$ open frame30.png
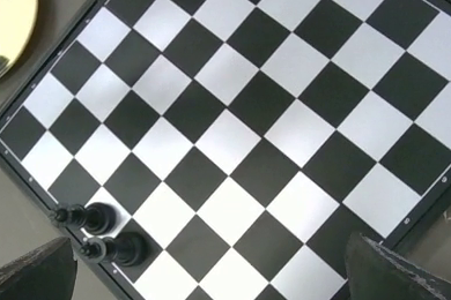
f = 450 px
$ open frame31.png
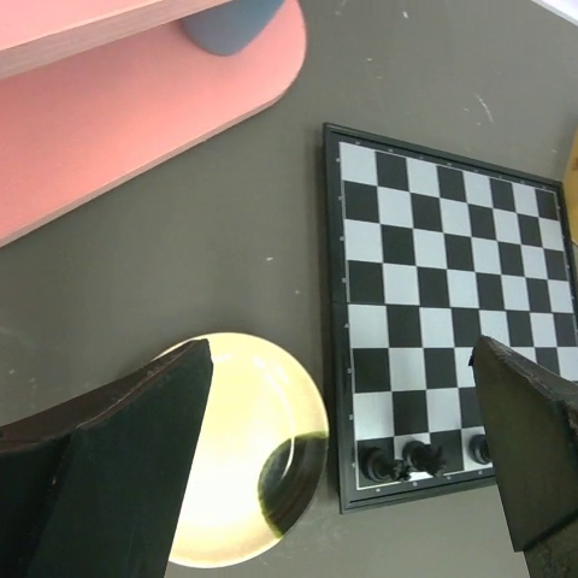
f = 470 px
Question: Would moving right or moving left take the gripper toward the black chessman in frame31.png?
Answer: right

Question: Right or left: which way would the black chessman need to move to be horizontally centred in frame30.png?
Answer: right

